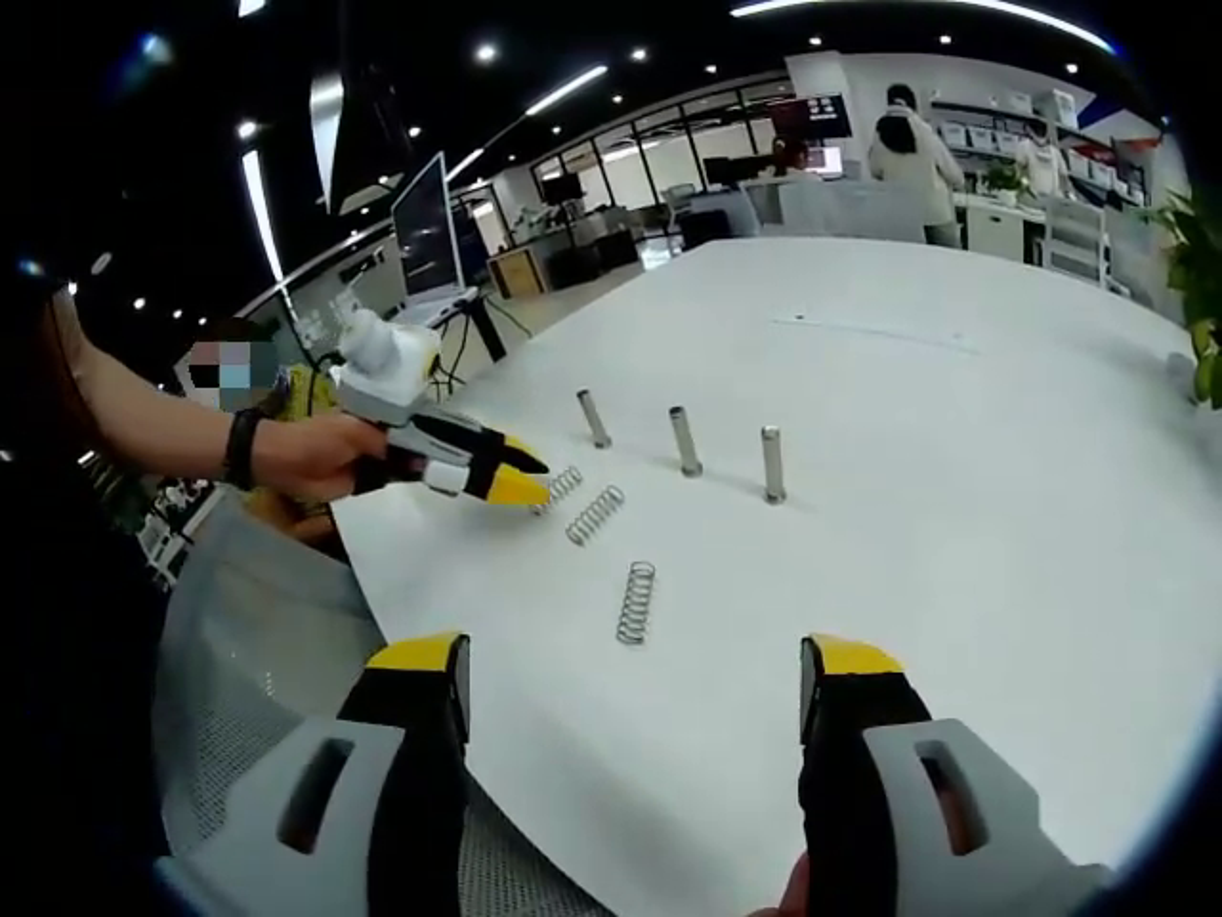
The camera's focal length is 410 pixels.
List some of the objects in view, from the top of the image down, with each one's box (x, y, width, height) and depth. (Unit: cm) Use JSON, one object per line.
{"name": "black monitor", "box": [391, 153, 73, 147], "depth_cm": 54.1}
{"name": "black monitor", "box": [703, 155, 68, 32], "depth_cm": 415.9}
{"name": "black monitor", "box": [542, 174, 42, 32], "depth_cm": 416.3}
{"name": "metal pin", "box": [670, 407, 33, 71], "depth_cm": 31.3}
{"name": "metal pin", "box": [762, 426, 25, 78], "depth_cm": 26.7}
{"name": "metal spring", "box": [531, 466, 51, 50], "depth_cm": 35.8}
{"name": "metal spring", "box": [565, 485, 61, 61], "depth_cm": 32.1}
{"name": "metal spring", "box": [617, 562, 38, 84], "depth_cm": 23.5}

